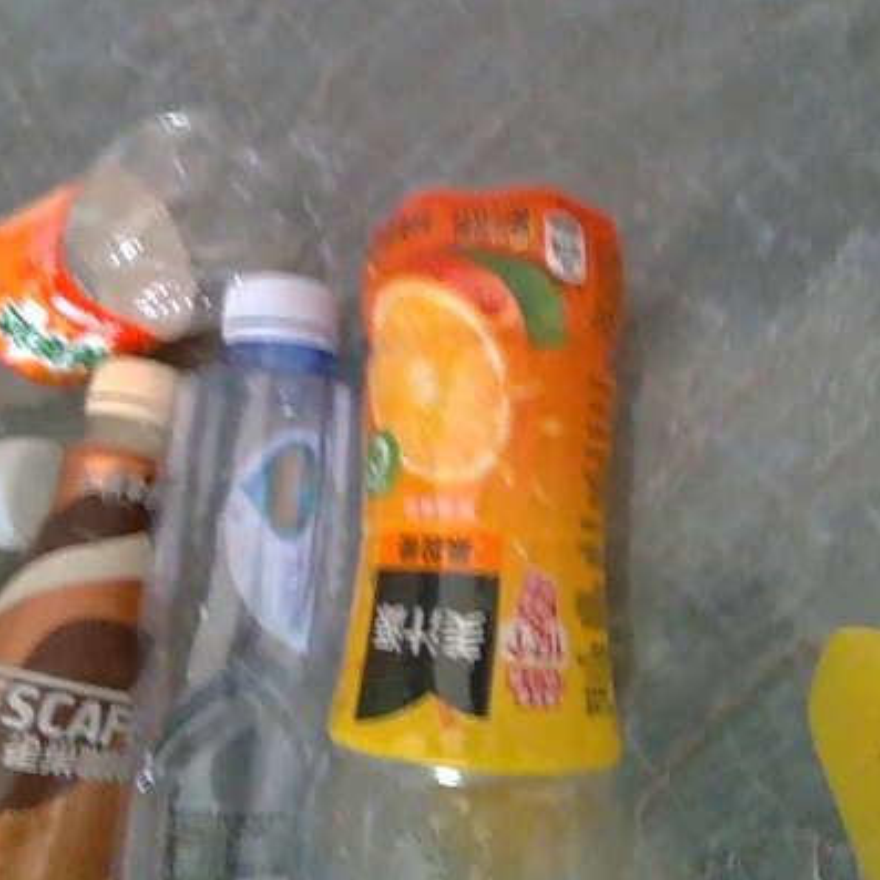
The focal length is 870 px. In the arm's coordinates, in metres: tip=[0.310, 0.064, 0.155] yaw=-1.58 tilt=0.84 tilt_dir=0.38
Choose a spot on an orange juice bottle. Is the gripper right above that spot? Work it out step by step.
Orange juice bottle: pixel (490, 484)
Spot straight below the gripper: (550, 643)
Error right in the image ≈ -0.009 m
Error up in the image ≈ 0.032 m
Image right, in the arm's axes = (cos(yaw), sin(yaw)) = (cos(-1.58), sin(-1.58)) = (-0.009, -1.000)
Image up, in the arm's axes = (-sin(yaw), cos(yaw)) = (1.000, -0.009)
Move = error right × image right + error up × image up = -0.009 × (-0.009, -1.000) + 0.032 × (1.000, -0.009) = (0.032, 0.009) m
New position = tip + move = (0.310, 0.064) + (0.032, 0.009) = (0.342, 0.073) m
Length of the move = √(0.032² + 0.009²) = 0.033 m
Lined up (within 0.02 m)? 0.033 ≥ 0.02, so no
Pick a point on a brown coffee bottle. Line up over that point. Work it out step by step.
Brown coffee bottle: pixel (47, 683)
Spot straight below the gripper: (550, 643)
Error right in the image ≈ -0.122 m
Error up in the image ≈ -0.010 m
Image right, in the arm's axes = (cos(yaw), sin(yaw)) = (cos(-1.58), sin(-1.58)) = (-0.009, -1.000)
Image up, in the arm's axes = (-sin(yaw), cos(yaw)) = (1.000, -0.009)
Move = error right × image right + error up × image up = -0.122 × (-0.009, -1.000) + (-0.010) × (1.000, -0.009) = (-0.009, 0.122) m
New position = tip + move = (0.310, 0.064) + (-0.009, 0.122) = (0.301, 0.186) m
Length of the move = √((-0.009)² + 0.122²) = 0.122 m
Lined up before the move (within 0.02 m)? 0.122 ≥ 0.02, so no
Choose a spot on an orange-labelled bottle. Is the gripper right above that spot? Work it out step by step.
Orange-labelled bottle: pixel (58, 284)
Spot straight below the gripper: (550, 643)
Error right in the image ≈ -0.128 m
Error up in the image ≈ 0.093 m
Image right, in the arm's axes = (cos(yaw), sin(yaw)) = (cos(-1.58), sin(-1.58)) = (-0.009, -1.000)
Image up, in the arm's axes = (-sin(yaw), cos(yaw)) = (1.000, -0.009)
Move = error right × image right + error up × image up = -0.128 × (-0.009, -1.000) + 0.093 × (1.000, -0.009) = (0.094, 0.127) m
New position = tip + move = (0.310, 0.064) + (0.094, 0.127) = (0.404, 0.191) m
Length of the move = √(0.094² + 0.127²) = 0.158 m
Lined up (within 0.02 m)? 0.158 ≥ 0.02, so no
